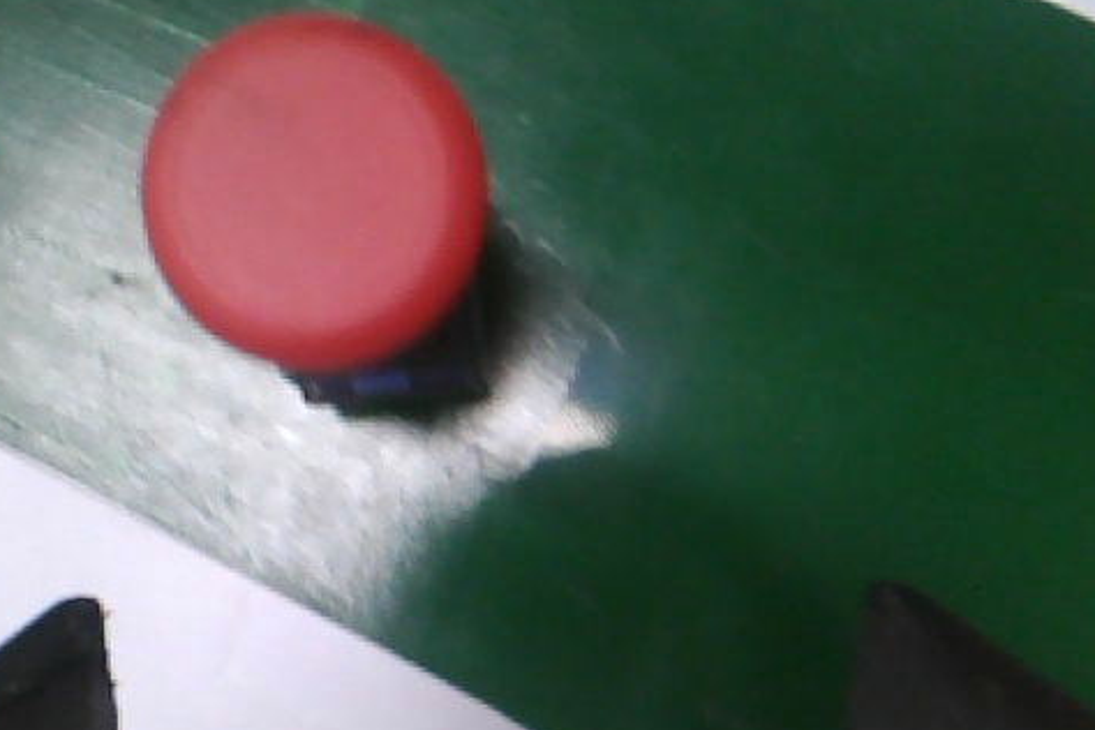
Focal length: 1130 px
Operator: How far should the jaws open to grab the red button at (x=315, y=169)?
Robot: Roughly 35 millimeters
